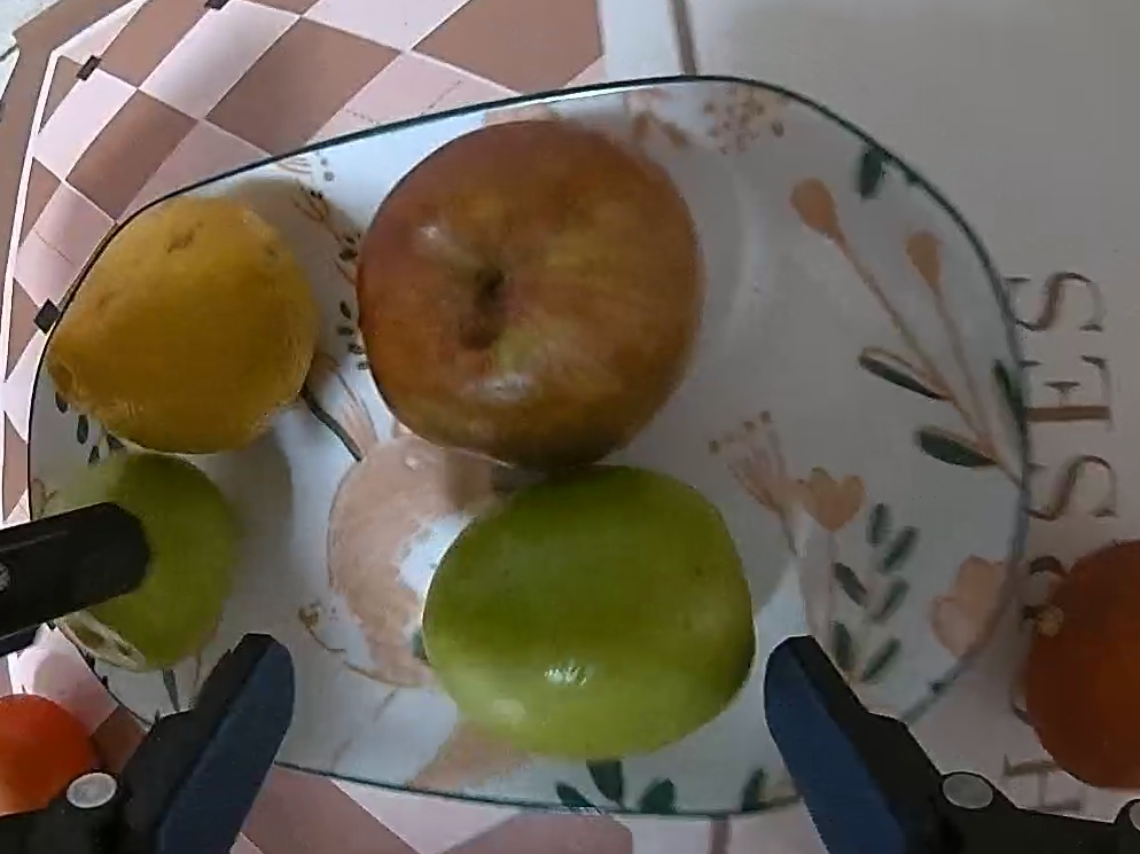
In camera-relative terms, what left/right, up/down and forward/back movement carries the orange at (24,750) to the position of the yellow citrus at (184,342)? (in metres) 0.109 meters to the right, 0.130 meters up, 0.056 meters back
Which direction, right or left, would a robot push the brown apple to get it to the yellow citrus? left
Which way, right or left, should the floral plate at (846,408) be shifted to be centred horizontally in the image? left
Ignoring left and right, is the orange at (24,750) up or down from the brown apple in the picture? down
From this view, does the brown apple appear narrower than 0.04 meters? no
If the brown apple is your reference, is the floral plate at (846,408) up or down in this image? down
